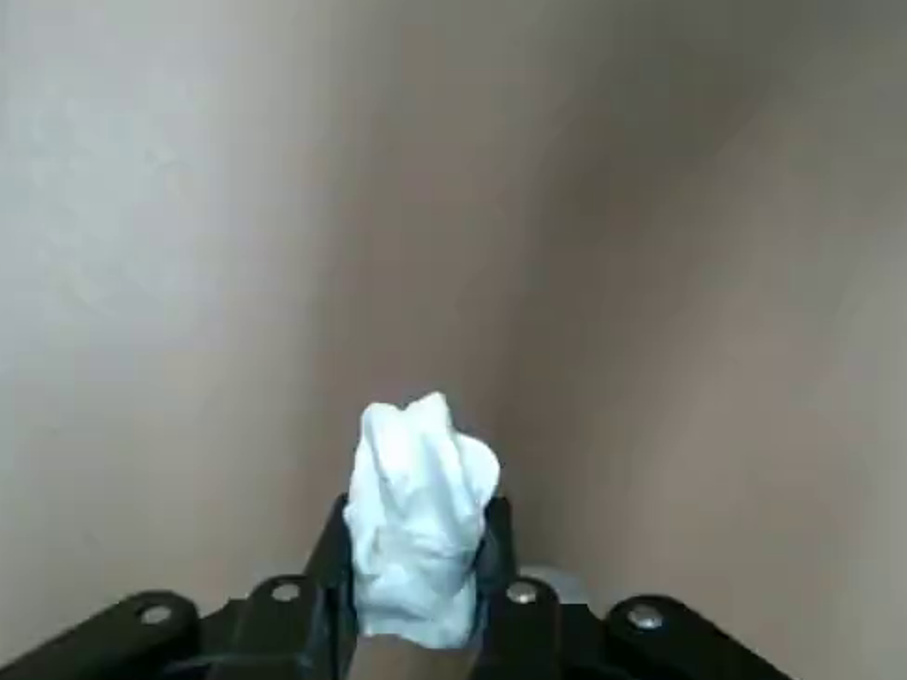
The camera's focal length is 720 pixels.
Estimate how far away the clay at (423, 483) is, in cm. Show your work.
True span ~ 4.8 cm
Edge pixels: (396, 634), (440, 393)
Span in pixels = sqrt((440 - 396)**2 + (634 - 393)**2) = 245 px
Distance = focal length * true span / span in pixels = 720 * 4.8 / 245 = 14.1 cm
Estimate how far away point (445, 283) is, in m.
0.310
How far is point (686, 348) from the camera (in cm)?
33.0
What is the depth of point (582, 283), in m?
0.317
